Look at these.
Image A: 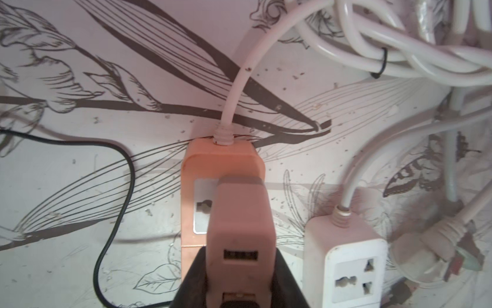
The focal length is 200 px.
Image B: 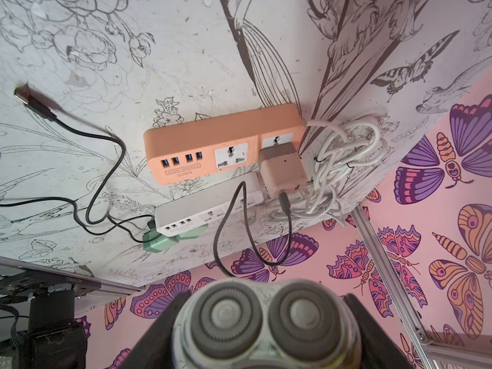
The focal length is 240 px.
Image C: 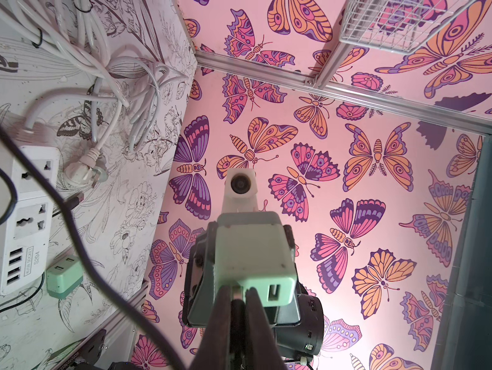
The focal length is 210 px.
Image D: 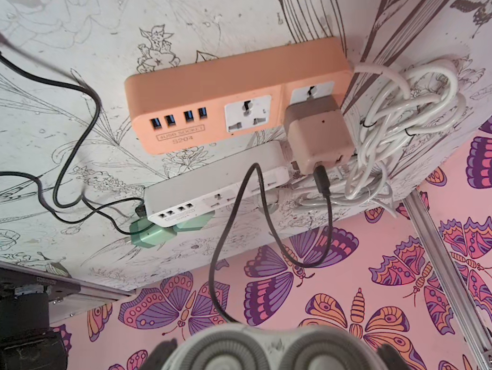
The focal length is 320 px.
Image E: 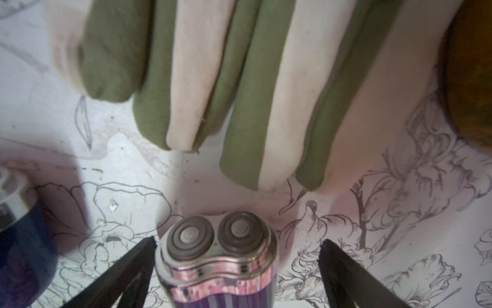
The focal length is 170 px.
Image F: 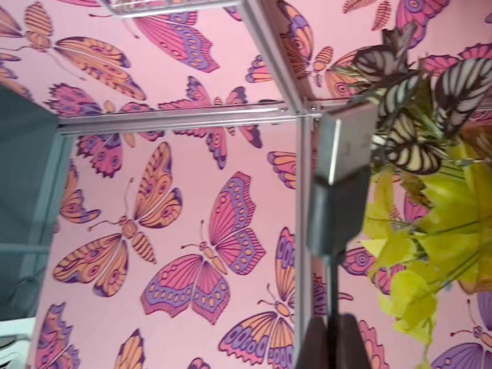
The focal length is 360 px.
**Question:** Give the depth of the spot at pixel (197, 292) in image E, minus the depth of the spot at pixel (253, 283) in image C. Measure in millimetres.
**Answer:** -33

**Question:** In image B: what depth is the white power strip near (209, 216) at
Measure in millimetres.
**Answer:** 371

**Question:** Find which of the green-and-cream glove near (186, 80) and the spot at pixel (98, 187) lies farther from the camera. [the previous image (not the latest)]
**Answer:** spot at pixel (98, 187)

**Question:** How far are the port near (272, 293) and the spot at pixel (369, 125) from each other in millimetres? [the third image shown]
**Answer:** 713

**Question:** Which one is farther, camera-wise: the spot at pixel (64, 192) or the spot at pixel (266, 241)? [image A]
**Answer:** spot at pixel (64, 192)

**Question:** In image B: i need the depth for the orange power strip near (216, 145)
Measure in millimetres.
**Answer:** 232

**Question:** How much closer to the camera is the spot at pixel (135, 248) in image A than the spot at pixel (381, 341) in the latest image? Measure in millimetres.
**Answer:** 490

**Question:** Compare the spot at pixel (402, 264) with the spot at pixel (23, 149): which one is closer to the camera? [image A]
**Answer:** spot at pixel (23, 149)

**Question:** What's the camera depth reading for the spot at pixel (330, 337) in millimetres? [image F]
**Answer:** 88

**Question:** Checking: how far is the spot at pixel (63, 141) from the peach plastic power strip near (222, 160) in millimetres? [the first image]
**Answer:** 105

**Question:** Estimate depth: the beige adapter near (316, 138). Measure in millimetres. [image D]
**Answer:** 227

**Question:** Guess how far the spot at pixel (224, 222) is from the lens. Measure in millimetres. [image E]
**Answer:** 79

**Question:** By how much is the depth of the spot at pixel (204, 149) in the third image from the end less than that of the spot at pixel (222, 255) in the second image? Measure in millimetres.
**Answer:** 419

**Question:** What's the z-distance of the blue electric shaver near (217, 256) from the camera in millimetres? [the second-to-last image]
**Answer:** 69

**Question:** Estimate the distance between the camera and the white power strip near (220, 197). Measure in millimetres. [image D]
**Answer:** 354

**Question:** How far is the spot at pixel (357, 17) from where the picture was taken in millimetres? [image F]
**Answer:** 484

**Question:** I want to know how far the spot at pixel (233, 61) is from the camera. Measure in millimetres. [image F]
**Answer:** 638

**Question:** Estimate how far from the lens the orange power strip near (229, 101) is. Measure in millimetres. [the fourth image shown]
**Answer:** 218

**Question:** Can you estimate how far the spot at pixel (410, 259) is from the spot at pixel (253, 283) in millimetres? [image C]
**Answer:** 780

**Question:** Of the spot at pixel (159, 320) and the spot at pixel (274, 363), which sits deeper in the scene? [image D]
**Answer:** spot at pixel (159, 320)

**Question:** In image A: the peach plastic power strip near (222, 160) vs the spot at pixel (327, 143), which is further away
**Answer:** spot at pixel (327, 143)

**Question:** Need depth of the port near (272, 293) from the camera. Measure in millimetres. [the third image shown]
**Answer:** 107

